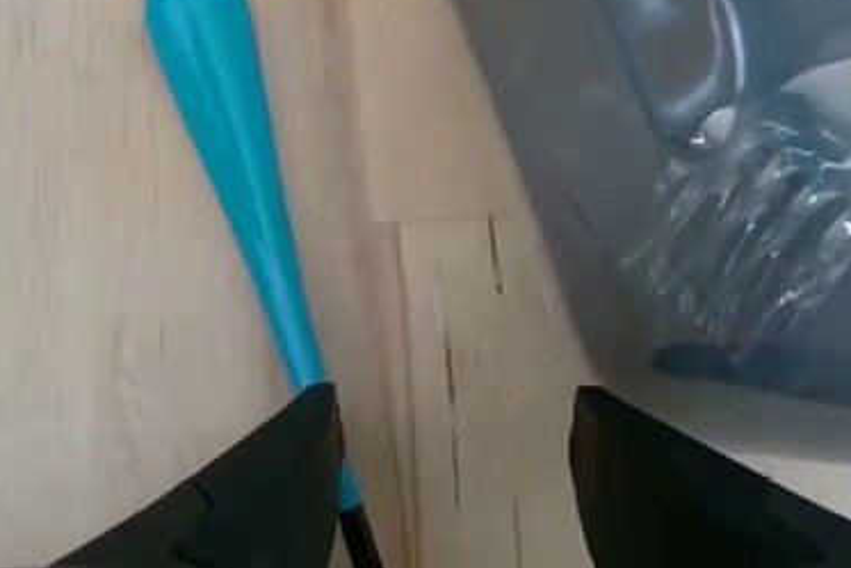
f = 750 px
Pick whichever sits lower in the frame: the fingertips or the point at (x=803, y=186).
the fingertips
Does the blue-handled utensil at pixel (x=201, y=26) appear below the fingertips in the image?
no
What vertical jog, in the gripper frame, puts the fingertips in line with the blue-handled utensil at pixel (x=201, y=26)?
5.3 cm up
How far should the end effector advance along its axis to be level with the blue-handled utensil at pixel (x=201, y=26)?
3.4 cm
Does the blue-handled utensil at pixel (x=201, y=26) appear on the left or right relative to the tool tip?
left
